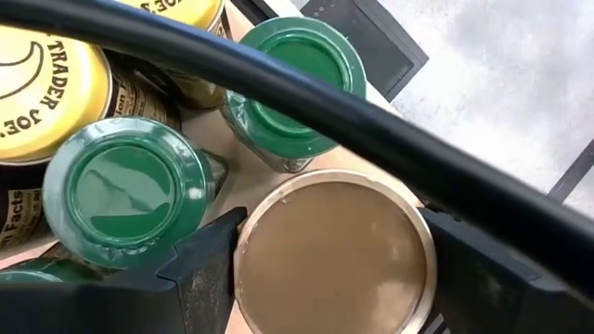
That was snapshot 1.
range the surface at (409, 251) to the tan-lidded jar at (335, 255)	2.2 cm.
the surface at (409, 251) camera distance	8.7 cm.
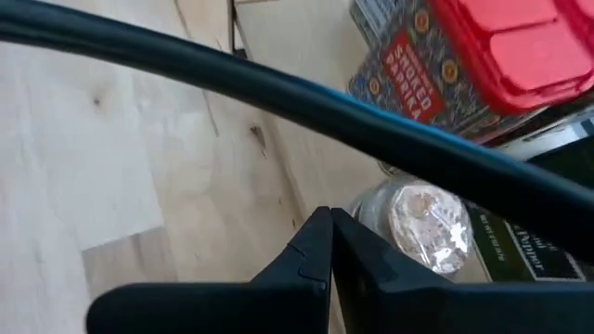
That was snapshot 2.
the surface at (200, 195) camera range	18.5 cm.
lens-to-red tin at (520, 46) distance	9.7 cm.
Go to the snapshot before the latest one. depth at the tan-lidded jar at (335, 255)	8.7 cm.
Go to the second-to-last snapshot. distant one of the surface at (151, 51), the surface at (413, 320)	The surface at (413, 320).
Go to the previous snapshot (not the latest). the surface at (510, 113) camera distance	122.5 cm.
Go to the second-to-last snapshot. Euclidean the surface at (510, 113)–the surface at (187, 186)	146.6 cm.
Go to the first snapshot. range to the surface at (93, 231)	8.3 cm.
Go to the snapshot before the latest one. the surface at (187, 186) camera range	8.7 cm.
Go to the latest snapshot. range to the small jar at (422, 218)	10.7 cm.
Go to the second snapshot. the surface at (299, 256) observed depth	6.8 cm.
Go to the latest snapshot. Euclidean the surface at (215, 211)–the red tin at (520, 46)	16.5 cm.
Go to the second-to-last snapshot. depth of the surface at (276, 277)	8.7 cm.
